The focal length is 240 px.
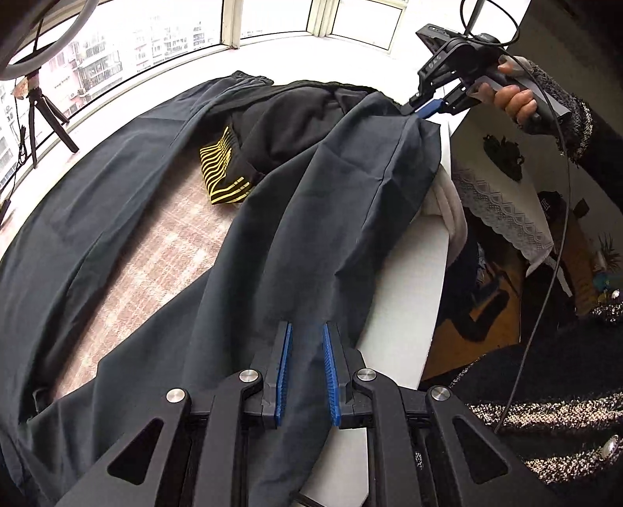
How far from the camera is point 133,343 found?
0.435 ft

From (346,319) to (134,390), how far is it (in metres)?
0.167

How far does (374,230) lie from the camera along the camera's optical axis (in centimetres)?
16.1

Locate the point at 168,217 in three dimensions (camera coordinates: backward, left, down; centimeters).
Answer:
(-19.8, 13.5, -3.5)

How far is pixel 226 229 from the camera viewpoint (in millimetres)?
203

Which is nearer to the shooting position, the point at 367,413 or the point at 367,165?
the point at 367,413

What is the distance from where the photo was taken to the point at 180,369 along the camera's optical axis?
0.448ft

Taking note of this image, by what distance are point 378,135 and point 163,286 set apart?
0.712 ft

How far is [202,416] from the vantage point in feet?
0.180

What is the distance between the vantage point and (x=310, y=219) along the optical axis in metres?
0.162

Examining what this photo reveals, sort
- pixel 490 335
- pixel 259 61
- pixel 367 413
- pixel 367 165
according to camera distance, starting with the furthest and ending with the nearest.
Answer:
pixel 490 335, pixel 259 61, pixel 367 165, pixel 367 413

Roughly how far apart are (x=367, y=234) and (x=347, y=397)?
11.0cm

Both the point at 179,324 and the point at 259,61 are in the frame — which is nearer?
the point at 179,324

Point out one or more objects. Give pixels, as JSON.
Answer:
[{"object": "tripod", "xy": [40, 104]}]

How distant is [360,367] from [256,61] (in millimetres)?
640

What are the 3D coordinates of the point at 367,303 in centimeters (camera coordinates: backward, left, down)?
(-16.3, -3.9, 3.4)

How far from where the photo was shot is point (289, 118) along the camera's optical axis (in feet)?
0.669

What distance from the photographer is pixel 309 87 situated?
0.220 meters
